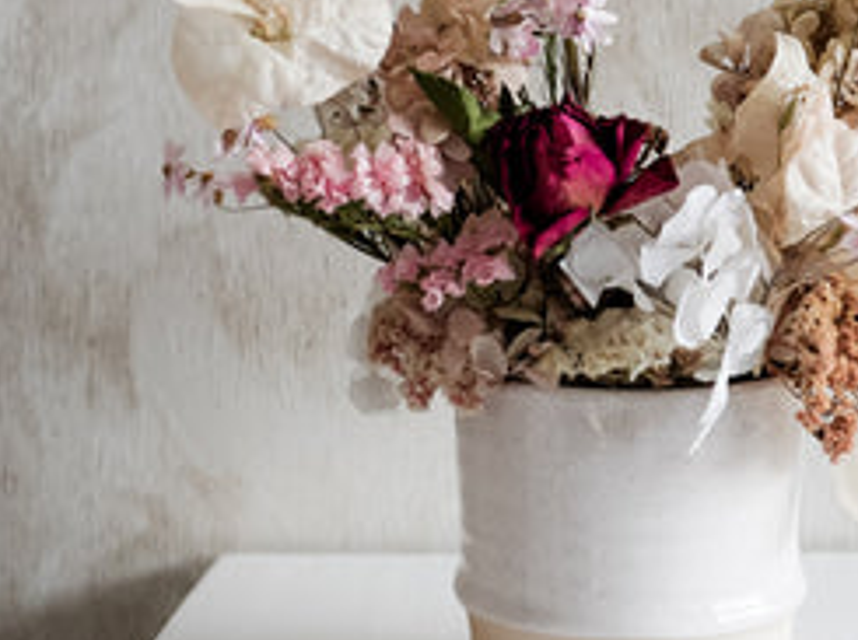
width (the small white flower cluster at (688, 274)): 62 millimeters
